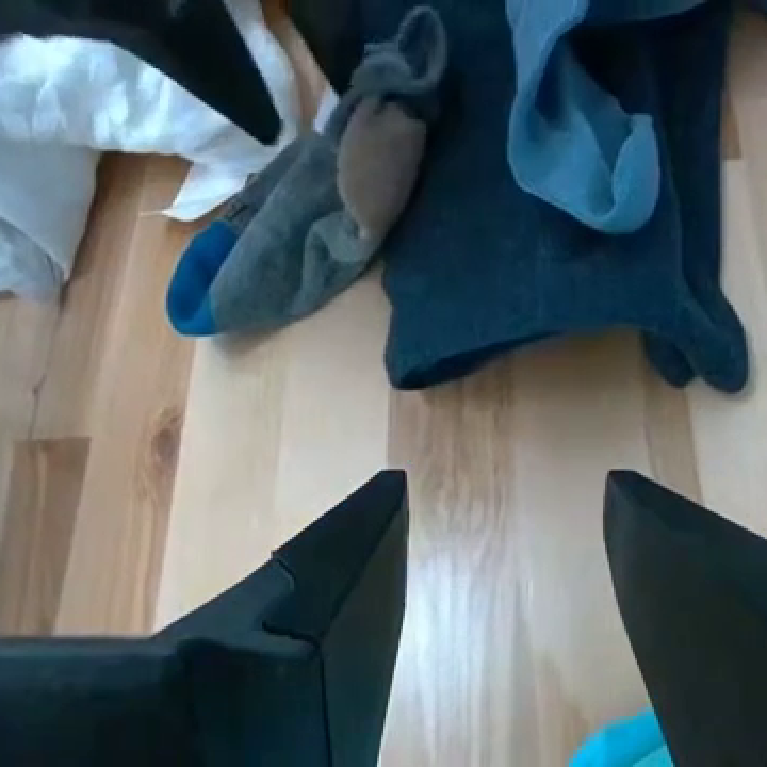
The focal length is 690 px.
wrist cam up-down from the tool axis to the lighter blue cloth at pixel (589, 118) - Up: 2.4 in.
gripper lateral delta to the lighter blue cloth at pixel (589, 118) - Right: 1.3 in.
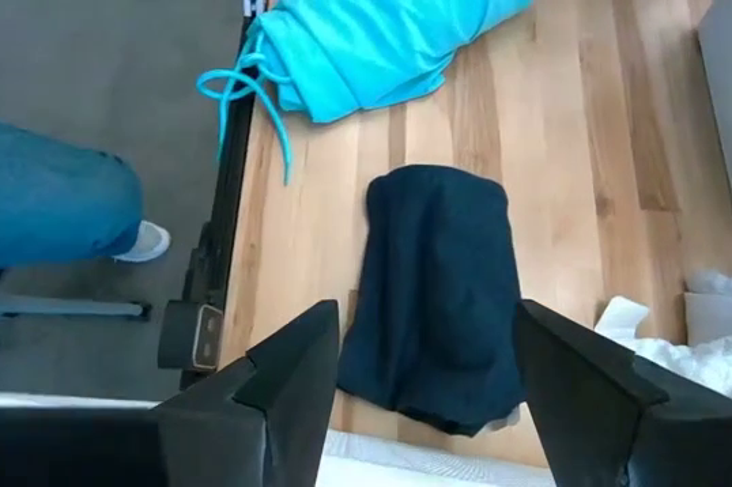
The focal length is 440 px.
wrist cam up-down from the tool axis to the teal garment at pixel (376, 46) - Up: 3.3 in.
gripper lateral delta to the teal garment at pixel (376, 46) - Left: 0.6 in.
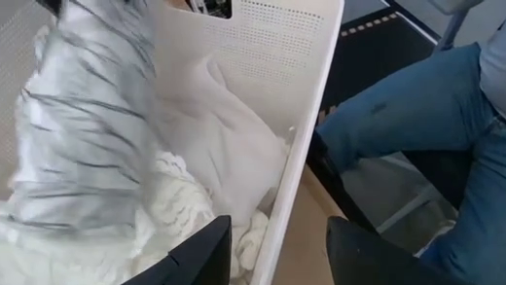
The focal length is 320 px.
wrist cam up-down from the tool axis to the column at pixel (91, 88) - Up: 1.6 in.
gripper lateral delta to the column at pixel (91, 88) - Left: 4.9 in.
